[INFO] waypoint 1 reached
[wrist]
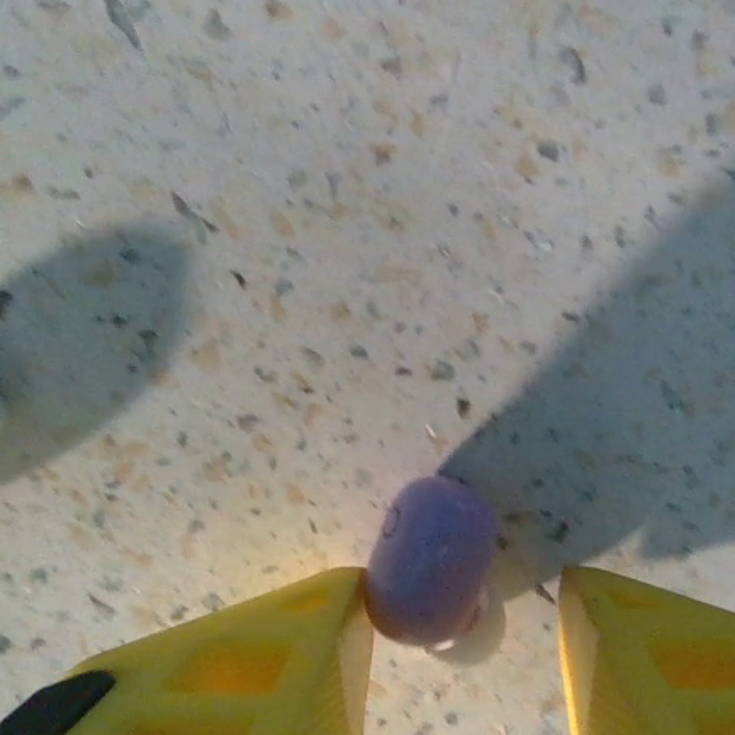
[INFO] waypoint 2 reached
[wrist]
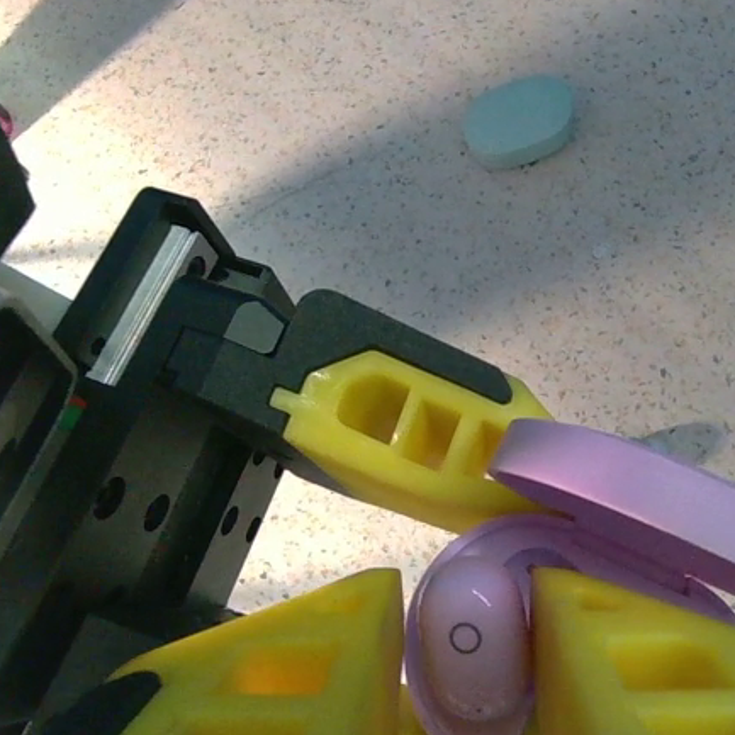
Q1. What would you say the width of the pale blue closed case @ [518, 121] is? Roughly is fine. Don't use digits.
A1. Six centimetres.

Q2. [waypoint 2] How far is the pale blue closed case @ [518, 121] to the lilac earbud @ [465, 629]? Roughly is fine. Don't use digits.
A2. Thirty-one centimetres.

